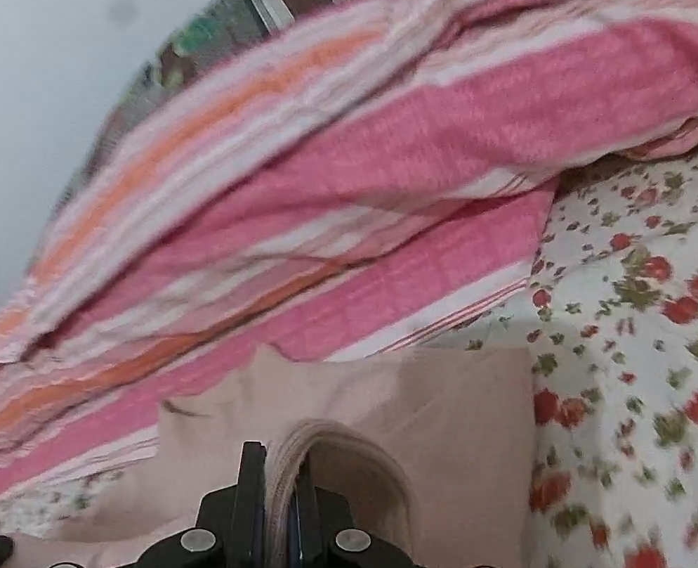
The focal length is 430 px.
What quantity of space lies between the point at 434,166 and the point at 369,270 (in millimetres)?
105

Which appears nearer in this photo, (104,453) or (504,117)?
(504,117)

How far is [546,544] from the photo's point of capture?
145 millimetres

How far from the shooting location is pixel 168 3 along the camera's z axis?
0.467m

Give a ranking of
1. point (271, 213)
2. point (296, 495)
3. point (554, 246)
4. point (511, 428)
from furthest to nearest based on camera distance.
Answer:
point (271, 213)
point (554, 246)
point (511, 428)
point (296, 495)

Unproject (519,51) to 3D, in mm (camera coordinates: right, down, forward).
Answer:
(115, -151, 236)

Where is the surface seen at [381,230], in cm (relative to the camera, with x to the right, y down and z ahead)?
(2.4, -3.9, 31.7)

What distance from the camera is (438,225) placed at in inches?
12.76

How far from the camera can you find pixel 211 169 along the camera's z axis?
12.09 inches

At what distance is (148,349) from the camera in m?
0.403

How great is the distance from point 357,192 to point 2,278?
102.4 cm

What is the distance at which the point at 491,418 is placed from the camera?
0.187m

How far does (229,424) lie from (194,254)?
0.462ft

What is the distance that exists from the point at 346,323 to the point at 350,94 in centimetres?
16.7

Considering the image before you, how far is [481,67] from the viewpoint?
0.815 ft

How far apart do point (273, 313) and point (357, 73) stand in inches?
8.45

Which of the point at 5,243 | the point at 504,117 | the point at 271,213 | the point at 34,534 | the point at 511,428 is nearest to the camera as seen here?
the point at 511,428

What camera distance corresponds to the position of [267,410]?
298mm

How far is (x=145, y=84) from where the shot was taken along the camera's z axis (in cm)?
42.7

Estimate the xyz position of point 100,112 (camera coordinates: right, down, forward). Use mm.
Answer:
(-385, -296, 580)

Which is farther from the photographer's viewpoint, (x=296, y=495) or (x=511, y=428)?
(x=511, y=428)

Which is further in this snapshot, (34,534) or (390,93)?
(34,534)

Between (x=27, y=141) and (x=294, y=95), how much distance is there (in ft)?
2.077
